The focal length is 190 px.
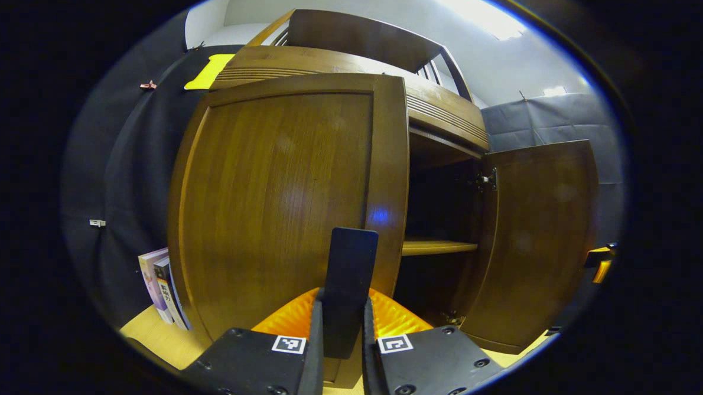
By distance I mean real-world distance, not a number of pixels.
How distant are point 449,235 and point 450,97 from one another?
0.371m

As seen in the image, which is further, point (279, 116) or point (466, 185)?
point (466, 185)

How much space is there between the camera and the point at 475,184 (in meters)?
0.362

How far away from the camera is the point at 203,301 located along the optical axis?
135mm

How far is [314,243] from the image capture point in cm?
14.3

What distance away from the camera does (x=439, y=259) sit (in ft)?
1.457

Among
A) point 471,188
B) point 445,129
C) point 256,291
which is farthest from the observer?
point 471,188

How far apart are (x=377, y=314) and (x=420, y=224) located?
0.494m

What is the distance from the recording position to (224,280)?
13.8 cm

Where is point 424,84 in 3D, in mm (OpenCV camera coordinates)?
(154, -263, 302)

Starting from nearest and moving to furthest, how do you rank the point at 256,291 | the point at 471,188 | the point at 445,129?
the point at 256,291, the point at 445,129, the point at 471,188

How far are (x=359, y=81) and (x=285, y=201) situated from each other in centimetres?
15.8

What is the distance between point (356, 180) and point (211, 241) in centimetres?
15.8

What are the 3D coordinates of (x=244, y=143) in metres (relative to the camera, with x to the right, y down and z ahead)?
(-0.104, -0.061, 0.157)

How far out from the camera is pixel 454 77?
0.419 meters

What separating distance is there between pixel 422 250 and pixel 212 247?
30.4 centimetres

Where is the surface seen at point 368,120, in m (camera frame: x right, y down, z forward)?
(0.017, -0.081, 0.162)

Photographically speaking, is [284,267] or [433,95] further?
[433,95]

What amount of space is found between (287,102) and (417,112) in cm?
22.1

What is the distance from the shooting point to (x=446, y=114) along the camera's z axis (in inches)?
11.99

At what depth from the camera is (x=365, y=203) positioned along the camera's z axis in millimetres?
151

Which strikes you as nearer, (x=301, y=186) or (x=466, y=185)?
(x=301, y=186)

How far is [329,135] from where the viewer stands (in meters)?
0.157
